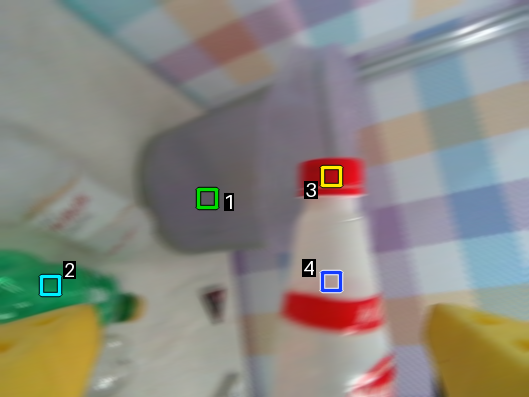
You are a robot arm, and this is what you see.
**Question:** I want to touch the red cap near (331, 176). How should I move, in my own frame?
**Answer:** right by 0.032 m, up by 0.017 m, forward by 0.068 m

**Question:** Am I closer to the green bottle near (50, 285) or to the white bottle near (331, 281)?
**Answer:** the white bottle

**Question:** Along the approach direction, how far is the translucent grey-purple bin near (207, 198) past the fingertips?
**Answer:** roughly 0.305 m

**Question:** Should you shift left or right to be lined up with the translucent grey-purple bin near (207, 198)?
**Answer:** left

